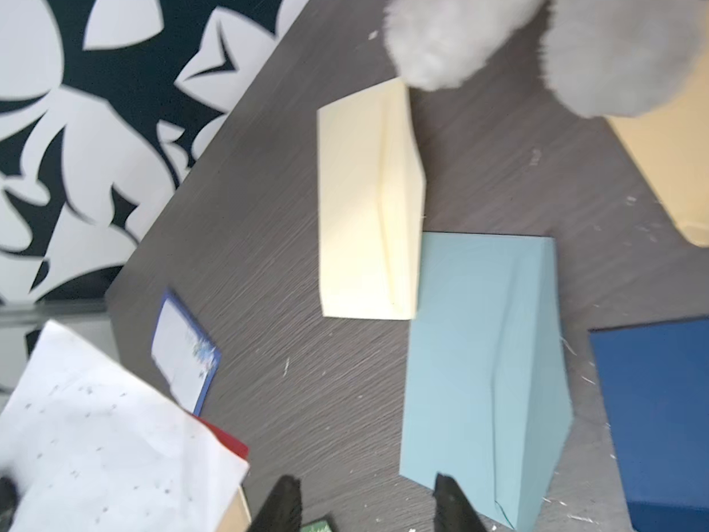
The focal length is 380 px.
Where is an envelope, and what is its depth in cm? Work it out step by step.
Location: (487, 420)
Edge pixels: (406, 376), (568, 388)
Span in the image = sqrt((568 - 406)**2 + (388 - 376)**2) = 162 px
True span ~ 13.8 cm
Depth = focal length * true span / span in the image = 380 * 13.8 / 162 = 32.4 cm
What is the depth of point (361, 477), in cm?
40.5
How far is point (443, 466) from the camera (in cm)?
34.8
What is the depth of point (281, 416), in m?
0.478
